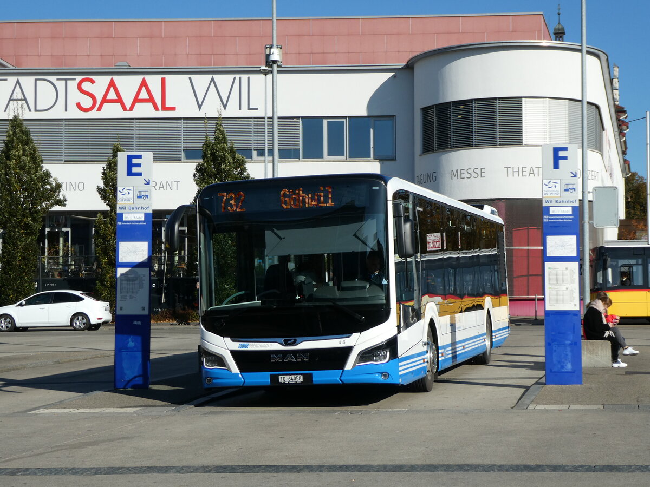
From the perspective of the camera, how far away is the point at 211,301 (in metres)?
11.1

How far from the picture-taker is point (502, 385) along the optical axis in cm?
1323

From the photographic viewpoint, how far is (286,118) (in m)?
39.3

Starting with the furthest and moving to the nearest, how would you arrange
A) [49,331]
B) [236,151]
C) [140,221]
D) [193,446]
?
[236,151] > [49,331] > [140,221] > [193,446]

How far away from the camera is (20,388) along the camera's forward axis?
14.5 m

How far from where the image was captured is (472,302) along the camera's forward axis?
15531 millimetres

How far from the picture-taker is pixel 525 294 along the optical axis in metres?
35.0

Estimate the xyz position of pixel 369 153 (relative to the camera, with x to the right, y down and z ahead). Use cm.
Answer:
(192, -386, 3888)

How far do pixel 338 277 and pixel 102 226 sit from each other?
84.8 ft

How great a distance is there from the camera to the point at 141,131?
130 ft

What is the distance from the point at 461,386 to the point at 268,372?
11.7 feet

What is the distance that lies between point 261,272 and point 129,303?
9.72 feet

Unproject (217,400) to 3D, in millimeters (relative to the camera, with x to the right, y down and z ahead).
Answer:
(-1469, 2143, 12344)

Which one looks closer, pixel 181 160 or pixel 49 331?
pixel 49 331

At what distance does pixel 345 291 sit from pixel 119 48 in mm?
45698

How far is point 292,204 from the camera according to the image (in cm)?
1101

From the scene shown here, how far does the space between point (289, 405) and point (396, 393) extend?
1.77 metres

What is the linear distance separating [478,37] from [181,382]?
40.6 m

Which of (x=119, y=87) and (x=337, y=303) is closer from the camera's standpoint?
(x=337, y=303)

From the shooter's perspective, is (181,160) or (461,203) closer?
(461,203)

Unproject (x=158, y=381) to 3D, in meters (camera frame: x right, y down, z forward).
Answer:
(-2.63, 2.18, 14.26)

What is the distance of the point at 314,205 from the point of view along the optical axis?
10.9 m

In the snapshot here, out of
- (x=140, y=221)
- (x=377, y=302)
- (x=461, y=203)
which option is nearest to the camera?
(x=377, y=302)
